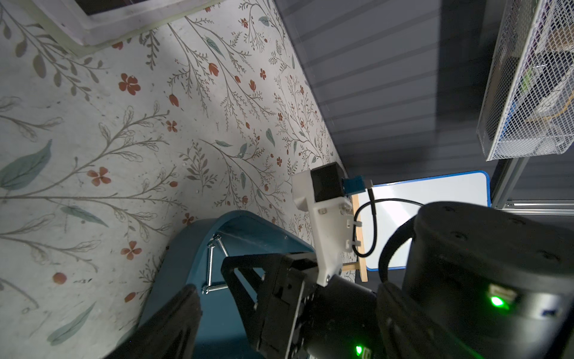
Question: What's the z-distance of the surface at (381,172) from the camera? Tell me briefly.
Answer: About 72.4 centimetres from the camera.

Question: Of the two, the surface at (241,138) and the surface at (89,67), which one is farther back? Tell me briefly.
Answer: The surface at (241,138) is more distant.

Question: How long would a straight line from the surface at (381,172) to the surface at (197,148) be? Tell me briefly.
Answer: I'd say 66.7 centimetres.

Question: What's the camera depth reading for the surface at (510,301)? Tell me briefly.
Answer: Estimated at 7.5 centimetres.

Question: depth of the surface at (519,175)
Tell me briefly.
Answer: The camera is 55.0 centimetres from the surface at (519,175).

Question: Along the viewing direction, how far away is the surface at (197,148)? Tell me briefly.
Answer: Roughly 22.6 centimetres.

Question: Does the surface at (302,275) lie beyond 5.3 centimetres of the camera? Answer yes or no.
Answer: Yes

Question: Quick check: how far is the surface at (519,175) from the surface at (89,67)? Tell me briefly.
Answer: Approximately 88.8 centimetres.

